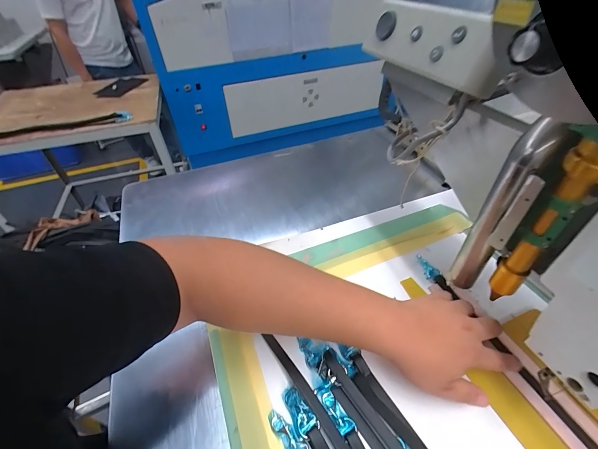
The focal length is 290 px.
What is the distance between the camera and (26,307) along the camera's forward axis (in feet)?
0.744

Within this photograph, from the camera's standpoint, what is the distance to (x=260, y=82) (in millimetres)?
1566

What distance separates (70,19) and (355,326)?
2.067 m

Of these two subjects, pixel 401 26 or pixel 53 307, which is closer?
pixel 53 307

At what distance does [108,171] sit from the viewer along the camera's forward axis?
2043 millimetres

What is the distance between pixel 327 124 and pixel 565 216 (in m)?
1.801

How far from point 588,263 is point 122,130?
4.506ft

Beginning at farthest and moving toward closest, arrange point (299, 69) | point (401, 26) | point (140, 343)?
1. point (299, 69)
2. point (401, 26)
3. point (140, 343)

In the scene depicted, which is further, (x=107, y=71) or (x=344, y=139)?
(x=107, y=71)

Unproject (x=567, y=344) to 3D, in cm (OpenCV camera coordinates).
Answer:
(23.1, 10.3, 25.1)

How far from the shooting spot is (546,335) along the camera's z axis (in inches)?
10.42

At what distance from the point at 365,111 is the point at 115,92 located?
4.702 feet

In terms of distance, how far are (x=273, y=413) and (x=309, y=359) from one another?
0.068 metres

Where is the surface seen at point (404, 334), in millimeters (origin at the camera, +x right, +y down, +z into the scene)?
(108, 113, 299)

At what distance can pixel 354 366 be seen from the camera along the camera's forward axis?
0.351 meters

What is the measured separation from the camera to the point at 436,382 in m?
0.299

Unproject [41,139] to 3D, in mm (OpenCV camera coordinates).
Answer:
(-954, -316, 1081)

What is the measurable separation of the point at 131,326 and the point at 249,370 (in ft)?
0.504

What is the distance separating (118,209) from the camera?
93.0 centimetres

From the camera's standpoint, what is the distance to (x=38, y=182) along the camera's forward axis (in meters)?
2.130

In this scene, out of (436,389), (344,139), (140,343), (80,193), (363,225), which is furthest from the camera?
(80,193)

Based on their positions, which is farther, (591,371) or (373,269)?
(373,269)

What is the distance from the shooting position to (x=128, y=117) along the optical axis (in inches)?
45.52
